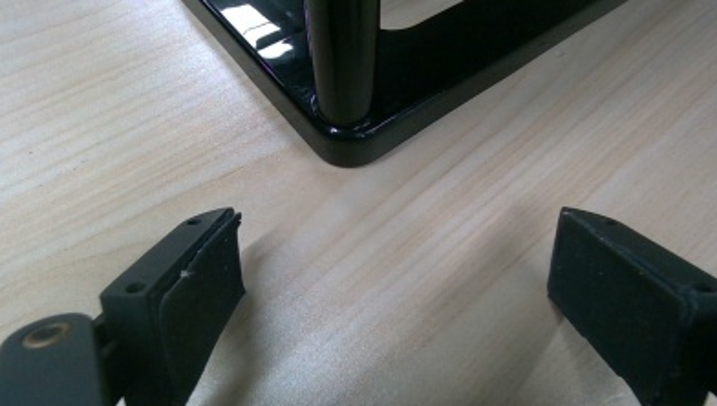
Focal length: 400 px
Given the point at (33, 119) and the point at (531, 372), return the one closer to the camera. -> point at (531, 372)
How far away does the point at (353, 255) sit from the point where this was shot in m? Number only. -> 0.11
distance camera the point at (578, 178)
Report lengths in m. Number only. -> 0.12
